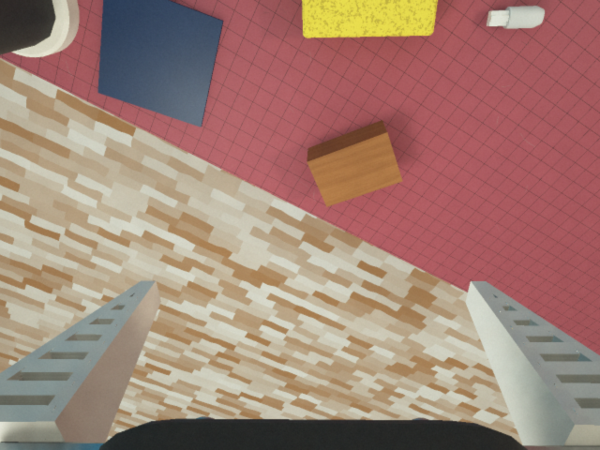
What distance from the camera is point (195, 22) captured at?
36.0 cm

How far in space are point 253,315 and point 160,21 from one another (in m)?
1.22

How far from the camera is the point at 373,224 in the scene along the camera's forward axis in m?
0.47

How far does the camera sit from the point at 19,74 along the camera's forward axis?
1.04 metres

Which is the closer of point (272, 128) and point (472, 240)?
point (272, 128)

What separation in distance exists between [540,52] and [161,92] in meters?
0.36

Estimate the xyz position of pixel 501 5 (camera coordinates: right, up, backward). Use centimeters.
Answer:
(17.6, 19.2, -34.4)

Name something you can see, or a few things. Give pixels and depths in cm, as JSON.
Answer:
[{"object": "block", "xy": [353, 164], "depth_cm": 39.1}, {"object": "tile", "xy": [158, 56], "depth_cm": 37.7}, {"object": "plug", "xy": [517, 17], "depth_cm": 33.5}]

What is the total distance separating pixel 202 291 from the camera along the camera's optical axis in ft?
4.64

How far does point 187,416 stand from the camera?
6.024ft

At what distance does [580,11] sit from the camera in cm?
34.3

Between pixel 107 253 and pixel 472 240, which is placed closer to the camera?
pixel 472 240

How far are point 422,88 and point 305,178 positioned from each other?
0.15 m

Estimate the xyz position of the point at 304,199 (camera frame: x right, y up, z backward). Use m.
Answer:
(0.005, 0.030, -0.456)

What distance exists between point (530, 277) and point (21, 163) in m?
1.32

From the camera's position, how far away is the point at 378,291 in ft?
4.52

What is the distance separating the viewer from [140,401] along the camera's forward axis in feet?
5.87
